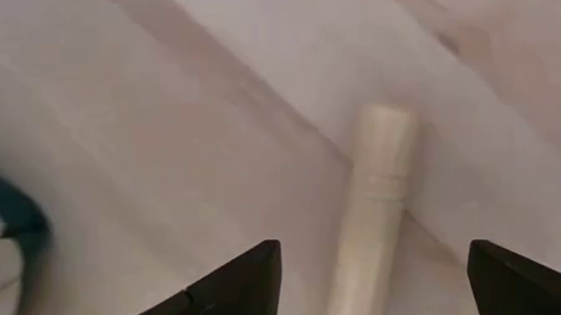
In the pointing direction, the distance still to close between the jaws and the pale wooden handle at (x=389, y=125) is 1.7 centimeters.
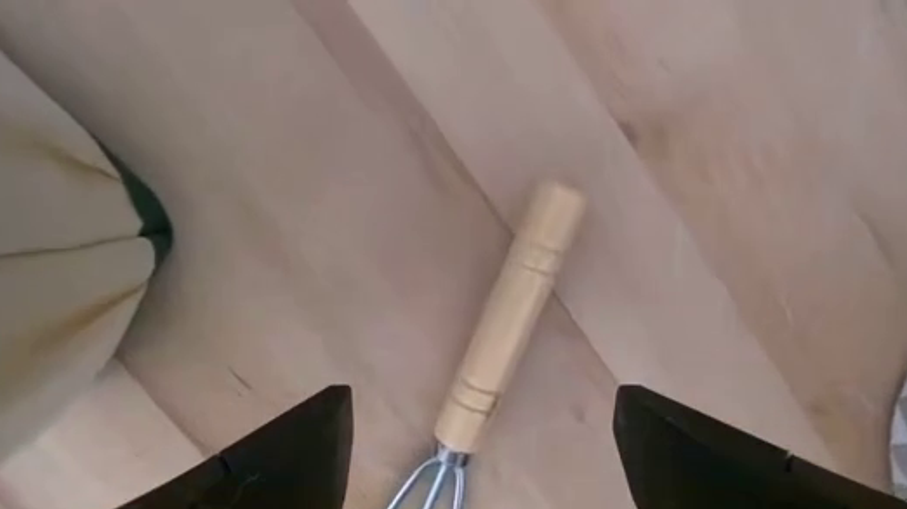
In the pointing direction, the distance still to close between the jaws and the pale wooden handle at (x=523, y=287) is 6.9 centimeters.
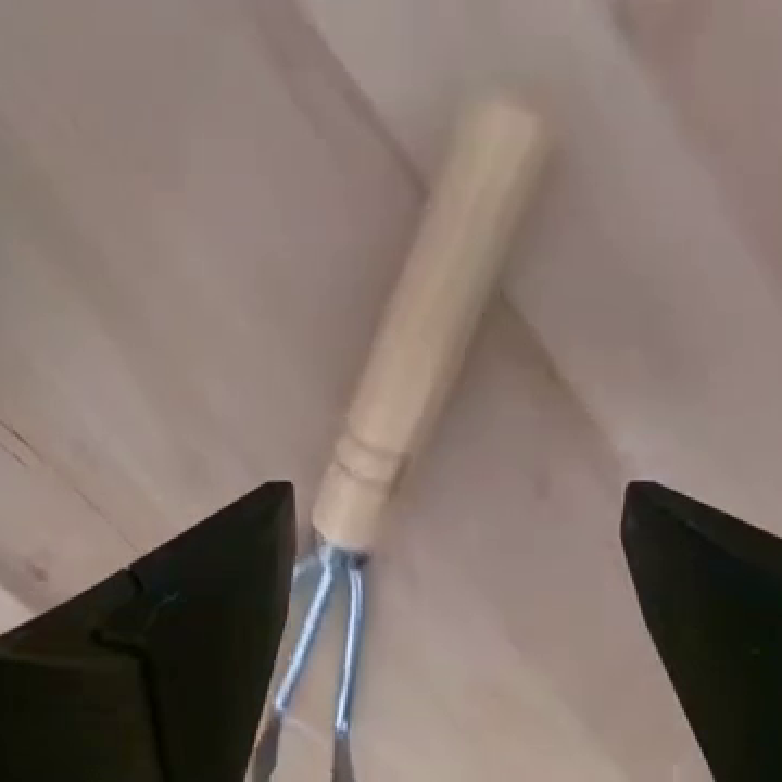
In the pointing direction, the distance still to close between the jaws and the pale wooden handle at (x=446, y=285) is 3.4 centimeters.
